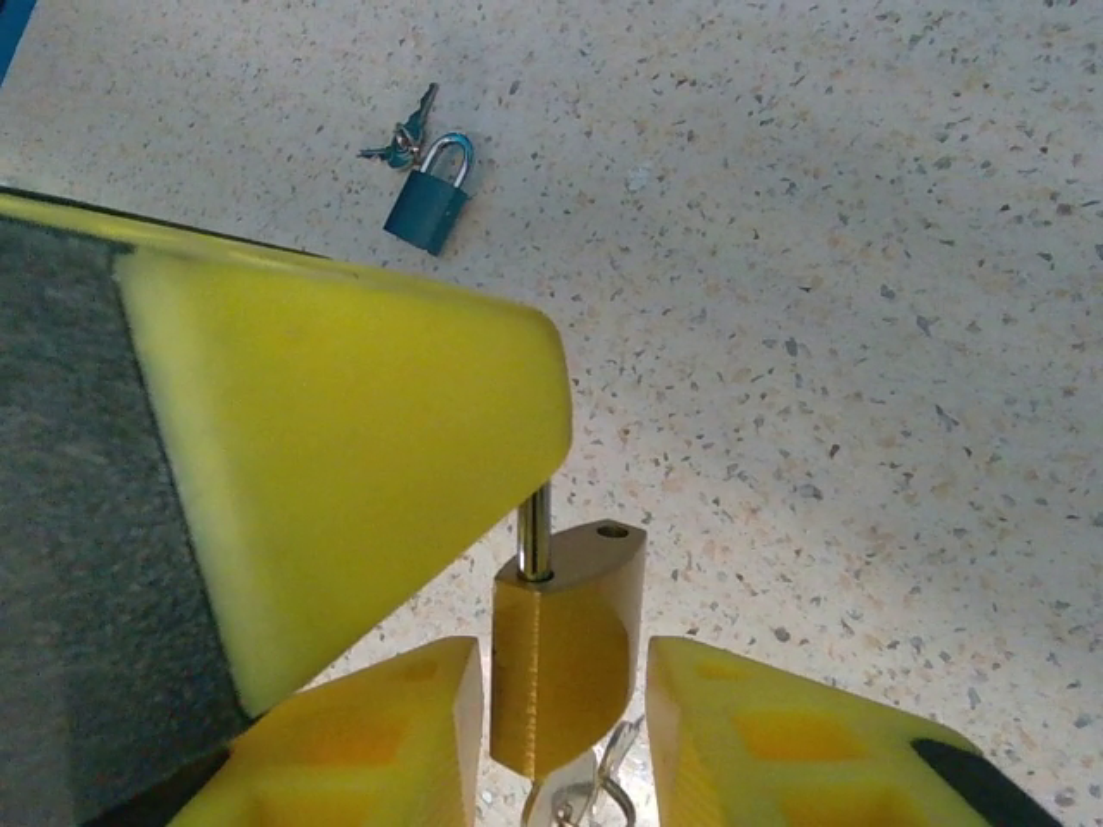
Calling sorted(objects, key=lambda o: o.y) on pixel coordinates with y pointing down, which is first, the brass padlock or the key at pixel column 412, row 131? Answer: the key
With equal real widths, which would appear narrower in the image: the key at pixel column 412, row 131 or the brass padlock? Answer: the key
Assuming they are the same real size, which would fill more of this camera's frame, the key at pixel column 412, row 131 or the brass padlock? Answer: the brass padlock
